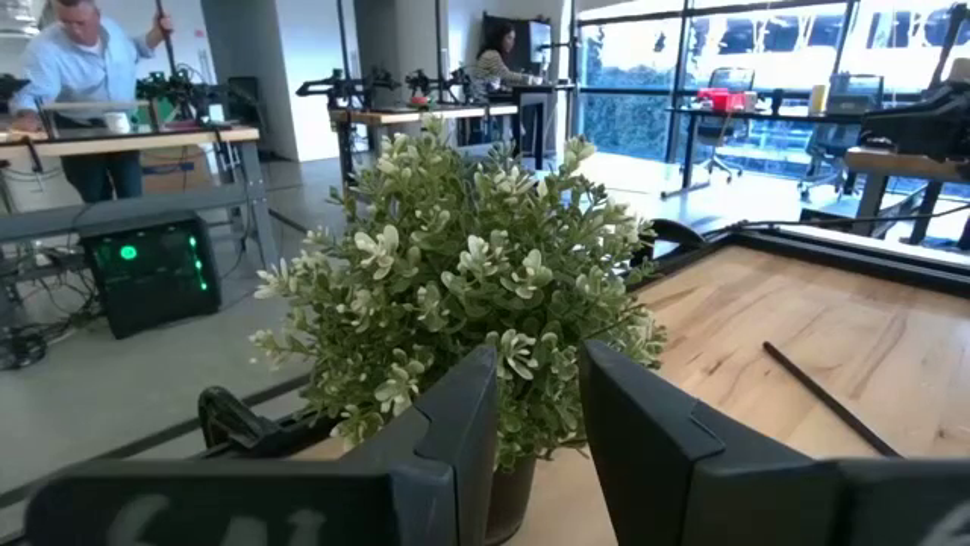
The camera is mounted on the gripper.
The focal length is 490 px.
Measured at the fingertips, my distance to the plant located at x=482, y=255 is 77 mm.
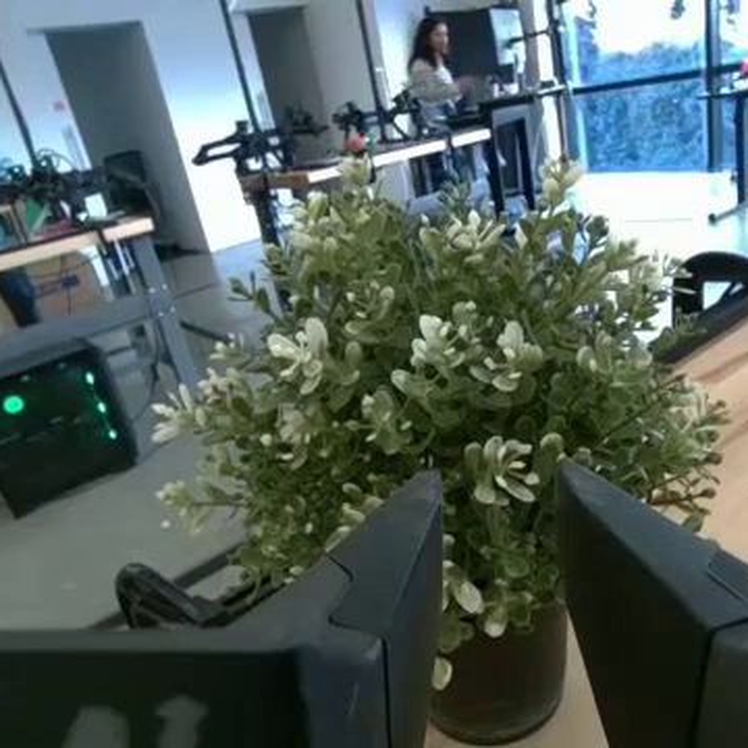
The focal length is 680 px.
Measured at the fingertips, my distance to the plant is 72 mm.
